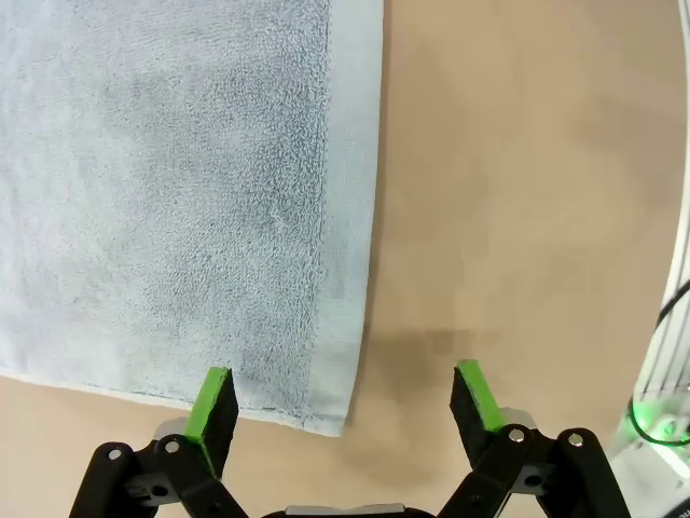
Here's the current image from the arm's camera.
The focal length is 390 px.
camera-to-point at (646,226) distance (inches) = 5.4
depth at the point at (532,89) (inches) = 4.9
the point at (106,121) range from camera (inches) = 5.2
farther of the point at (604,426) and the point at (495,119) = point at (604,426)
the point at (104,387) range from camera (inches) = 6.6
